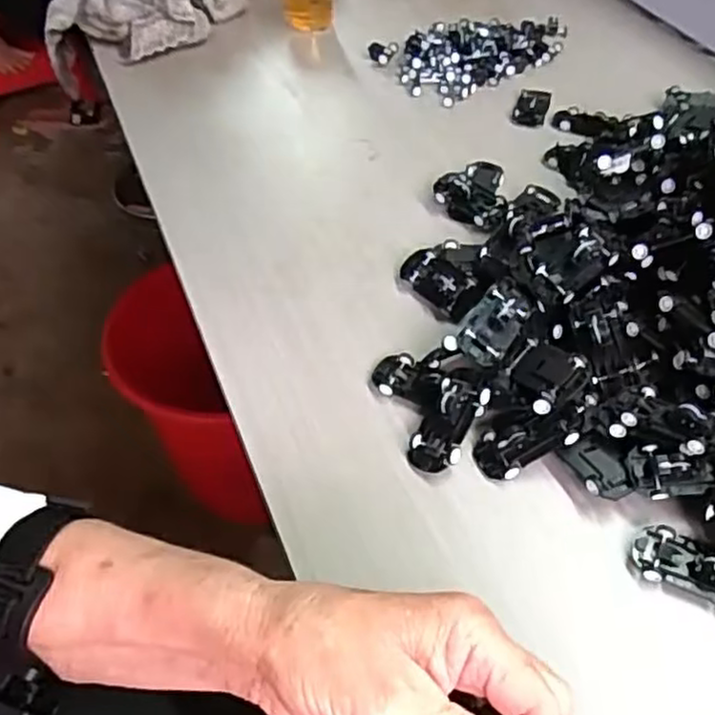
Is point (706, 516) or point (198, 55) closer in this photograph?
point (706, 516)

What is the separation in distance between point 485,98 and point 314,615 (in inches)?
22.90

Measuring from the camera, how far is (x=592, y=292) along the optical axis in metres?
0.442

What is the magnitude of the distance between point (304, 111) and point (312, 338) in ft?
0.960

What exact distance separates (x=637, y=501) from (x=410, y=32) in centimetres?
56.4

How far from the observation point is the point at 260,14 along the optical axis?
2.650 feet

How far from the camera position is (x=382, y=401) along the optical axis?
0.434 metres

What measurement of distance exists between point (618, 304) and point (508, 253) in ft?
0.282

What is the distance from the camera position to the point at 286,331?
1.607ft

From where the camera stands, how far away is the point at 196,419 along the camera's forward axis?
918 millimetres

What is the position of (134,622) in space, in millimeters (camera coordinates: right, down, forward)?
(-84, 102, 279)

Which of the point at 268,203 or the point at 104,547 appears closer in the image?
the point at 104,547

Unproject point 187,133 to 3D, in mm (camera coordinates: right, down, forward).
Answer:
(-147, -197, 665)

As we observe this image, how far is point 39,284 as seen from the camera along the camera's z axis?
1509mm

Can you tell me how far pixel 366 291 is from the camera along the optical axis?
0.511 metres

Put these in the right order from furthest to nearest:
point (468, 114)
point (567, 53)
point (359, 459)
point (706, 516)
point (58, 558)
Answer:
point (567, 53) > point (468, 114) > point (359, 459) > point (706, 516) > point (58, 558)

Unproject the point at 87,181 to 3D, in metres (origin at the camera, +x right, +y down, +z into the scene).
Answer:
(-0.639, -0.419, 1.833)

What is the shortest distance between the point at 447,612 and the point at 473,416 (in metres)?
0.165

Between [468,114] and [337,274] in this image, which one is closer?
[337,274]

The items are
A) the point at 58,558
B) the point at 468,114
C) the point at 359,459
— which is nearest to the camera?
the point at 58,558

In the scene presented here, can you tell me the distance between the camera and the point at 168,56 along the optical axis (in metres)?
0.731

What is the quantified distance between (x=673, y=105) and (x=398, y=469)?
1.200 ft

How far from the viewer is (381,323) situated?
48.6cm
